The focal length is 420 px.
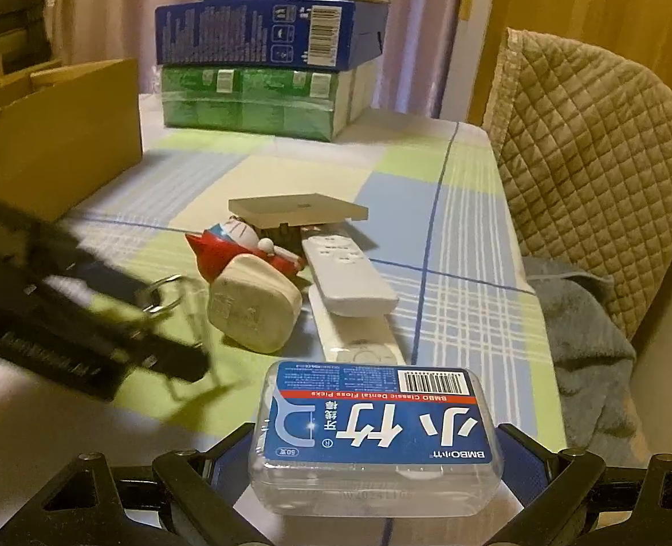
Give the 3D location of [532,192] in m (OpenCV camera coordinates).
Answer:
(0.310, -0.137, 0.630)

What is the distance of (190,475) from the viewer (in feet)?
0.261

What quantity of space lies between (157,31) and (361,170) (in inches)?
14.27

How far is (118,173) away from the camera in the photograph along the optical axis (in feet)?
1.462

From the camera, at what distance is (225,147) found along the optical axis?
20.13 inches

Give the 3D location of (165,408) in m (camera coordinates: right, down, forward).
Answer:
(-0.091, 0.068, 0.206)

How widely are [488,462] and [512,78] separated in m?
0.611

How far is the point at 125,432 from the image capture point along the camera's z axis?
192mm

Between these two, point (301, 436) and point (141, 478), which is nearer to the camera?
point (141, 478)

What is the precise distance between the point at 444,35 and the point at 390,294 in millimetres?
1387

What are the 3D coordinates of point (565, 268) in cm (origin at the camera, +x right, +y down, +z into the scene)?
(37.9, -1.6, 64.1)

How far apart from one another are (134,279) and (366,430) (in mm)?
178

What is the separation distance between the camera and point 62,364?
0.409ft

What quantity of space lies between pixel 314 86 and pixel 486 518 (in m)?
0.487

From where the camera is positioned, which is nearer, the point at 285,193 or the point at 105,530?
the point at 105,530

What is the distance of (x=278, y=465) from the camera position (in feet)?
0.358

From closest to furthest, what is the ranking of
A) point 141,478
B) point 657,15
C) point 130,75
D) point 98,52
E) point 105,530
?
point 105,530, point 141,478, point 130,75, point 657,15, point 98,52

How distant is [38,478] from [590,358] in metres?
0.669

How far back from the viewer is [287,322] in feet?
0.752

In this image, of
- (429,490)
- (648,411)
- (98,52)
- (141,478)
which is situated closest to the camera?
(141,478)

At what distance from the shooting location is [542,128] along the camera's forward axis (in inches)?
23.09

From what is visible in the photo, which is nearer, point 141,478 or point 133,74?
point 141,478

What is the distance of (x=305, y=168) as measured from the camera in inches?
18.41
